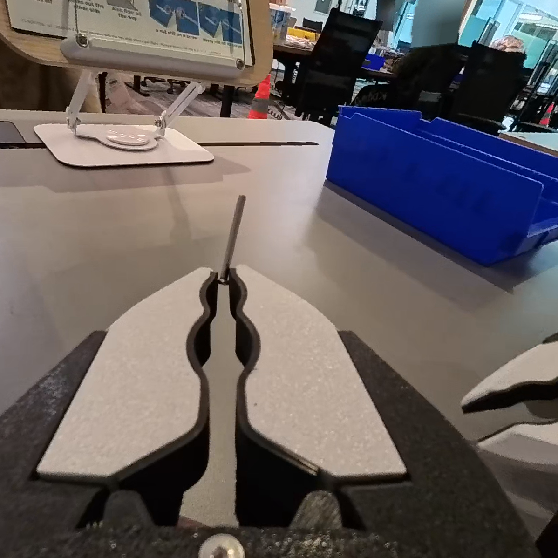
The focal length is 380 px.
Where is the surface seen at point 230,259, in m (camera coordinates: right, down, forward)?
(-0.018, -0.007, 0.131)

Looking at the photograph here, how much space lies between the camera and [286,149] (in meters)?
0.713

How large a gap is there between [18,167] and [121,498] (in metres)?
0.465

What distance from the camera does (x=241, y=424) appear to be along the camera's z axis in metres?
0.070

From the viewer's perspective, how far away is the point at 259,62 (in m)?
0.519

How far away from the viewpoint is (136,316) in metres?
0.095

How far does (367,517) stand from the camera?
0.190 ft

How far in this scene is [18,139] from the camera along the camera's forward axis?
460 millimetres

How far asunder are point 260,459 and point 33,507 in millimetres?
38

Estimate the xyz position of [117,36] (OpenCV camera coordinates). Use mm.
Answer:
(-174, -255, 389)

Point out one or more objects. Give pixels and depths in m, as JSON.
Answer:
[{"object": "document stand", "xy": [119, 137], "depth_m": 0.525}, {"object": "grey desk", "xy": [70, 238], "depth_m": 0.310}]

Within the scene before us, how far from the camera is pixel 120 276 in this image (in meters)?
0.285

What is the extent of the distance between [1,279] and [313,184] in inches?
17.33

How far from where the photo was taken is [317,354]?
0.090 metres
